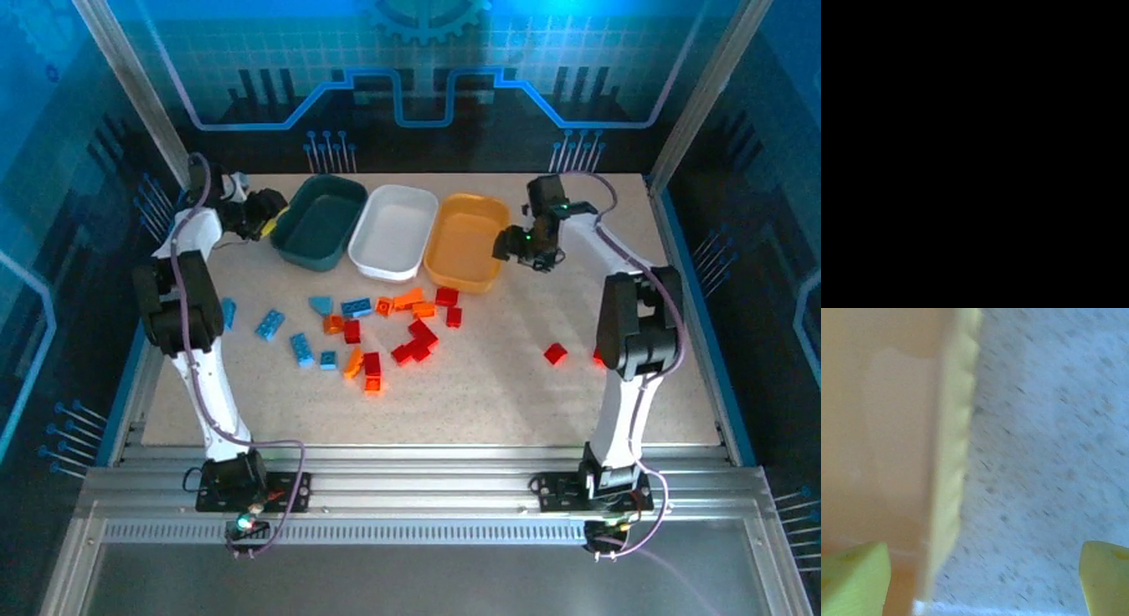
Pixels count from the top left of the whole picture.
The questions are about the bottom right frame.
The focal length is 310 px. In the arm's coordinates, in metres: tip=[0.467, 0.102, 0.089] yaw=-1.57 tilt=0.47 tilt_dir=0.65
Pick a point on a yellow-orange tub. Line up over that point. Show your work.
Yellow-orange tub: pixel (847, 408)
Spot straight below the gripper: (1024, 495)
Error right in the picture ≈ -0.109 m
Error up in the picture ≈ 0.048 m
Picture right, in the arm's axes = (cos(yaw), sin(yaw)) = (cos(-1.57), sin(-1.57)) = (0.001, -1.000)
Picture up, in the arm's axes = (-sin(yaw), cos(yaw)) = (1.000, 0.001)
Move = error right × picture right + error up × picture up = -0.109 × (0.001, -1.000) + 0.048 × (1.000, 0.001) = (0.048, 0.109) m
New position = tip + move = (0.467, 0.102) + (0.048, 0.109) = (0.515, 0.211) m
Length of the move = √(0.048² + 0.109²) = 0.119 m
Lined up to begin with (within 0.02 m)? 0.119 ≥ 0.02, so no
